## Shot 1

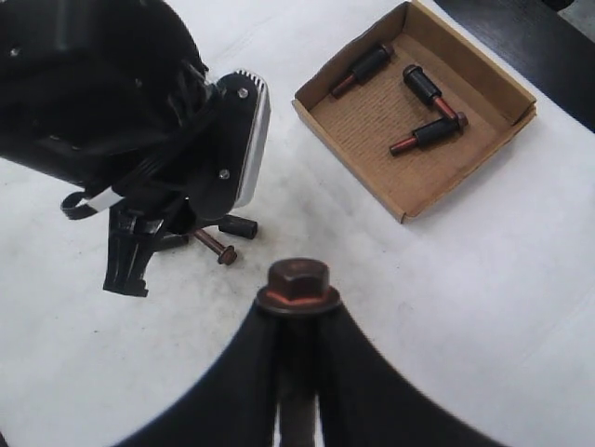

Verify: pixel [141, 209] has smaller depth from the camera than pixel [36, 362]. Yep.
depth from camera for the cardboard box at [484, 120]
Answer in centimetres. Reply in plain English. Approximately 43.5 cm.
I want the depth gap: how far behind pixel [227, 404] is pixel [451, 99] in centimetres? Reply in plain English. It's 37.5 cm farther away.
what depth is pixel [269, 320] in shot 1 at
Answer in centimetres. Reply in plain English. Roughly 10.0 cm from the viewpoint.
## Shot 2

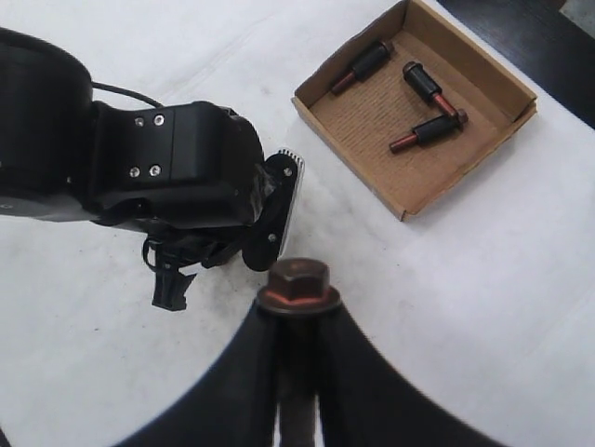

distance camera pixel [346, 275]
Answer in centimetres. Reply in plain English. The depth is 41.9 cm.
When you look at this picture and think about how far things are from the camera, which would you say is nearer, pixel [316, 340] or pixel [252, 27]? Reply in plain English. Pixel [316, 340], by the look of it.
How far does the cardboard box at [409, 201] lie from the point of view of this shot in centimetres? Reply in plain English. Estimated at 42.6 cm.
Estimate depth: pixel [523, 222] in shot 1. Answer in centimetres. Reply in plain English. Close to 40.9 cm.
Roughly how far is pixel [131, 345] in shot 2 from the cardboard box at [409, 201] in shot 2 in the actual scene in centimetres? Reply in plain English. Roughly 29.5 cm in a straight line.
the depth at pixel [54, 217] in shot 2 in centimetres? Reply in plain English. I'd estimate 23.4 cm.
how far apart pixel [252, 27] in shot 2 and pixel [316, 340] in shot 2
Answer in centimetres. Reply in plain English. roughly 45.2 cm
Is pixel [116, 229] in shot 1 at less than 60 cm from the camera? Yep.
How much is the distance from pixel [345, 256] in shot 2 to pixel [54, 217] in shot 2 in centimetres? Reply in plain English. Just about 25.7 cm.
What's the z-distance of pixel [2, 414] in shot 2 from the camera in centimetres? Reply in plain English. Approximately 43.4 cm.
